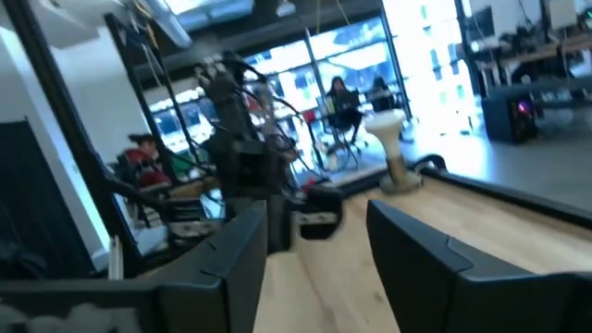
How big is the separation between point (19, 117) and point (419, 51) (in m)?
5.252

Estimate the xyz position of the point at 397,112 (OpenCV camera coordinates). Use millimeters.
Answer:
(232, -116, 680)

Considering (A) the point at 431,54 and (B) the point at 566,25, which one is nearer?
(B) the point at 566,25

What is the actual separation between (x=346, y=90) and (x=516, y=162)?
2435 millimetres

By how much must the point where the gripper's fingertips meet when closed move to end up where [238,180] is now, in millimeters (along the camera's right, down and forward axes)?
(-72, 0, 221)

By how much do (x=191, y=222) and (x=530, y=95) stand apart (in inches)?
145.91

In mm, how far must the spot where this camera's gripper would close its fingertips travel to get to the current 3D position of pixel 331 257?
431

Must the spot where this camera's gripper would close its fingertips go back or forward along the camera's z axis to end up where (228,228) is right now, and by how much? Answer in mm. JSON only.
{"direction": "back", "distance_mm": 30}

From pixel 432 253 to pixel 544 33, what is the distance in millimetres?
3975

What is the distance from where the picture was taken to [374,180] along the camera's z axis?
0.769m

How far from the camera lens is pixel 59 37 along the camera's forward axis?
11.871ft

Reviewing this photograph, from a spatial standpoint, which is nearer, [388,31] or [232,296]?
[232,296]

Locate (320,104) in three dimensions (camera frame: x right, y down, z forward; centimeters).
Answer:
(38.4, -86.7, 446.1)

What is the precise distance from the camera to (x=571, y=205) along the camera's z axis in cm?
41.1

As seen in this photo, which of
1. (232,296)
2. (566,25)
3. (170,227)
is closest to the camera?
(232,296)

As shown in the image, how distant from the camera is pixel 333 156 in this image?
431.9 cm

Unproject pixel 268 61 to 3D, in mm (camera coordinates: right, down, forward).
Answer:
(-396, -1567, 4620)

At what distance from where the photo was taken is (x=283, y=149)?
0.336 m

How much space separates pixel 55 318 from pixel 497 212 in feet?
1.886

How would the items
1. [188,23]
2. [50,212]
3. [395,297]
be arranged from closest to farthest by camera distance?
1. [395,297]
2. [50,212]
3. [188,23]

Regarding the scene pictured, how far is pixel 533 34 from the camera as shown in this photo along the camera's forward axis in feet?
9.888

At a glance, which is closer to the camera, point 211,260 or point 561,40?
point 211,260

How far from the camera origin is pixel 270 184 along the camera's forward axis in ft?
1.077

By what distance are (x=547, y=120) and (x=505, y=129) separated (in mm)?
432

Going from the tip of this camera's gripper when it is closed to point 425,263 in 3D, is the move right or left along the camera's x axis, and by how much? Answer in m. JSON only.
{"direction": "right", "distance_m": 0.020}

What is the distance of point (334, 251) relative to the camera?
53.1 centimetres

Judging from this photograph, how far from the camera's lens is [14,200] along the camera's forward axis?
2.646 metres
